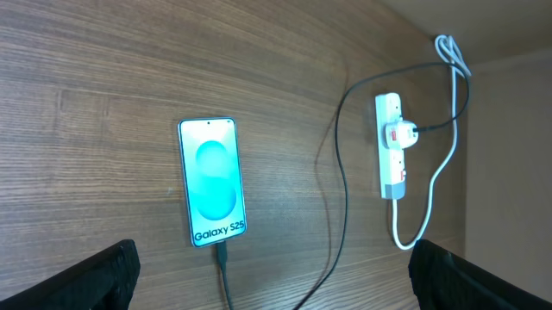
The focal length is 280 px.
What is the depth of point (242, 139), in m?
0.366
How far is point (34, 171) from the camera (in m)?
0.240
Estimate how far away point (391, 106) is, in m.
0.535
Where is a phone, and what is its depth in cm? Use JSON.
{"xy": [208, 134], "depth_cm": 32.8}
